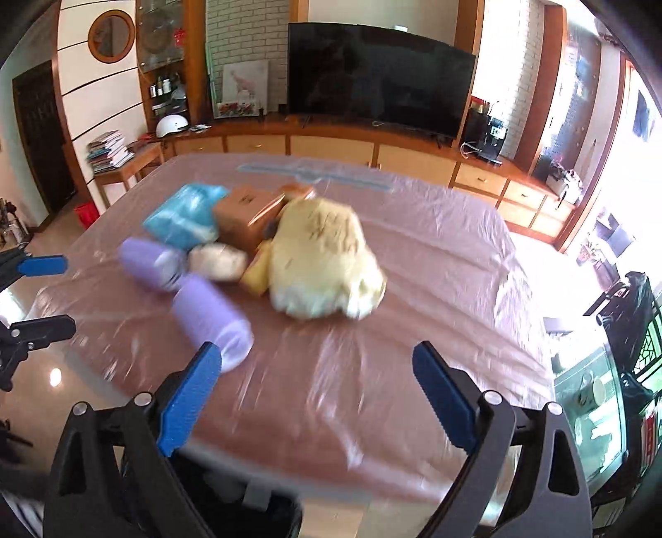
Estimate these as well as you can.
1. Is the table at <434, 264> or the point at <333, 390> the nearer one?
The point at <333, 390>
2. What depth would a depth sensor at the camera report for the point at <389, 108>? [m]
1.393 m
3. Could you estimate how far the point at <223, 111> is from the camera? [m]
1.537 m
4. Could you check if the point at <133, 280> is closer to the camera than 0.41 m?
Yes
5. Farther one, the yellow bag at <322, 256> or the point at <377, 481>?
The yellow bag at <322, 256>
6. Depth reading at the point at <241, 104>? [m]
1.506 m
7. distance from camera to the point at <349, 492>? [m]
0.123 m
